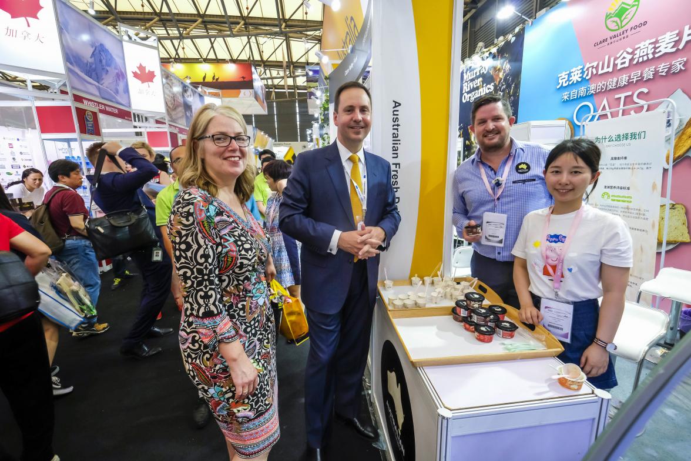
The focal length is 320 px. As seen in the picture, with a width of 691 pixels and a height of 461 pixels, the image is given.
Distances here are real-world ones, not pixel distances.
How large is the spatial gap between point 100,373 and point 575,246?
3421 millimetres

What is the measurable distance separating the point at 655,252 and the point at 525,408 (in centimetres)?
316

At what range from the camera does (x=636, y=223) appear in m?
3.11

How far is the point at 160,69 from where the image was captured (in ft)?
18.9

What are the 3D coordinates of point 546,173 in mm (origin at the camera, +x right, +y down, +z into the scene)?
(850, -243, 1363)

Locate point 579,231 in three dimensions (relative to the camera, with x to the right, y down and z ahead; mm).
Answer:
(932, 6, 1285)

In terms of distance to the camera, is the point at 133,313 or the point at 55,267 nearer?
the point at 55,267

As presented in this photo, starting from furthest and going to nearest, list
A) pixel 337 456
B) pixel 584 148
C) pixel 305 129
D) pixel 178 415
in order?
1. pixel 305 129
2. pixel 178 415
3. pixel 337 456
4. pixel 584 148

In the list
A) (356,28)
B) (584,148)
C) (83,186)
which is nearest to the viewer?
(584,148)

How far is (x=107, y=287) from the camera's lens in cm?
462

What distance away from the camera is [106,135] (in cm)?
813

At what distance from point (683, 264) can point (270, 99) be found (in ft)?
72.1

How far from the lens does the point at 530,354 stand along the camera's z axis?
114 centimetres

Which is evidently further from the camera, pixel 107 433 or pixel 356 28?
pixel 356 28

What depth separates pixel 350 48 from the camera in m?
2.70

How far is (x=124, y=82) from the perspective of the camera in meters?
5.06

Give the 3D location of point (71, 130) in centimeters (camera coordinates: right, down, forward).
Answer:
(-407, -148, 479)

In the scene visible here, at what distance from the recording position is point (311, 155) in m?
1.61

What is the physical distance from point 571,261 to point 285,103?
72.7ft

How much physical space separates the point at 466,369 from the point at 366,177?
96 centimetres

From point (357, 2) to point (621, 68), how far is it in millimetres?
3110

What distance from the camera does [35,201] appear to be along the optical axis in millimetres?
4609
